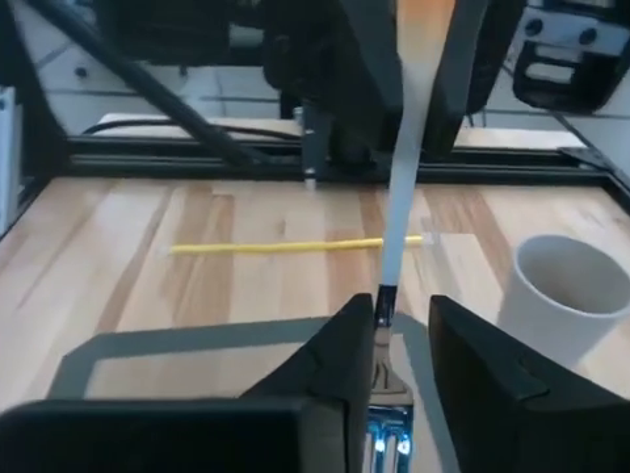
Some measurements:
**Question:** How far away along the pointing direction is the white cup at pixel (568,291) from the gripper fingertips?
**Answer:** ~194 millimetres

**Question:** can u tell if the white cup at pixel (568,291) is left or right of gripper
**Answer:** Right

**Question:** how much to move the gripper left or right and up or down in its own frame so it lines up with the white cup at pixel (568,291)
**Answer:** Right by 148 millimetres; down by 97 millimetres

